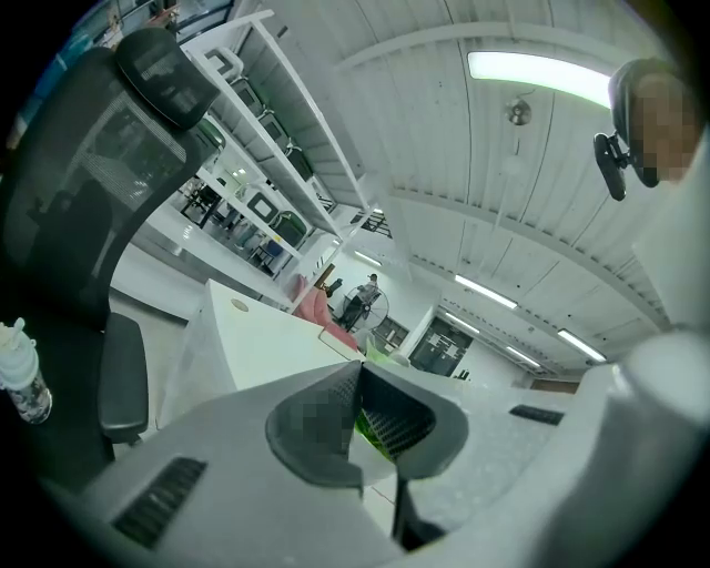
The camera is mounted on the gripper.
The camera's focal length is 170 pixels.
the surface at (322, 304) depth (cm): 226
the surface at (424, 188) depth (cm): 217
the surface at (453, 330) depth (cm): 509
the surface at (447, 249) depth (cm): 295
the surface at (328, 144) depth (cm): 114
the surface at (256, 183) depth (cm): 102
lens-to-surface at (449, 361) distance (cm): 474
